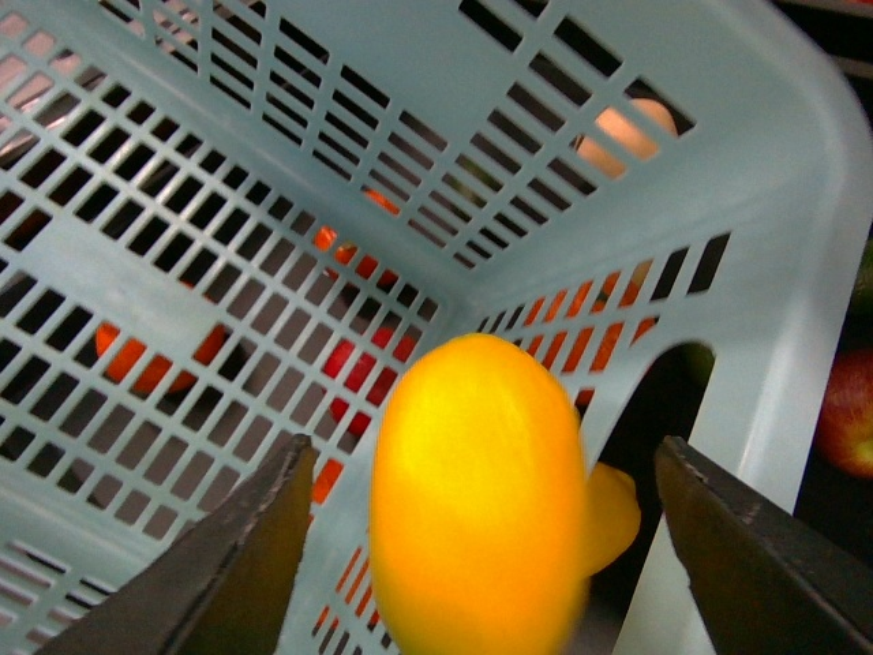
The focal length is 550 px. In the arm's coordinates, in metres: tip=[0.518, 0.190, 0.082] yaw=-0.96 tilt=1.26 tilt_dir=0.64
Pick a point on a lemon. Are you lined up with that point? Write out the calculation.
Lemon: pixel (486, 551)
Going straight down, the gripper lands at: (482, 517)
Offset right in the image ≈ 0.000 m
Offset up in the image ≈ -0.006 m
Image right, in the arm's axes = (cos(yaw), sin(yaw)) = (cos(-0.96), sin(-0.96)) = (0.574, -0.819)
Image up, in the arm's axes = (-sin(yaw), cos(yaw)) = (0.819, 0.574)
Move = offset right · image right + offset up · image up = 0.000 · (0.574, -0.819) + (-0.006) · (0.819, 0.574) = (-0.005, -0.003) m
Target = tip + move = (0.518, 0.190) + (-0.005, -0.003) = (0.513, 0.187) m
Length of the move = √((-0.005)² + (-0.003)²) = 0.006 m
Lined up (within 0.02 m)? 0.006 < 0.02, so yes
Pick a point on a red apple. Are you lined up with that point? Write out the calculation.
Red apple: pixel (843, 435)
Going straight down, the gripper lands at: (482, 517)
Offset right in the image ≈ 0.219 m
Offset up in the image ≈ 0.123 m
Image right, in the arm's axes = (cos(yaw), sin(yaw)) = (cos(-0.96), sin(-0.96)) = (0.574, -0.819)
Image up, in the arm's axes = (-sin(yaw), cos(yaw)) = (0.819, 0.574)
Move = offset right · image right + offset up · image up = 0.219 · (0.574, -0.819) + 0.123 · (0.819, 0.574) = (0.226, -0.109) m
Target = tip + move = (0.518, 0.190) + (0.226, -0.109) = (0.744, 0.081) m
Length of the move = √(0.226² + (-0.109)²) = 0.251 m
Lined up (within 0.02 m)? 0.251 ≥ 0.02, so no
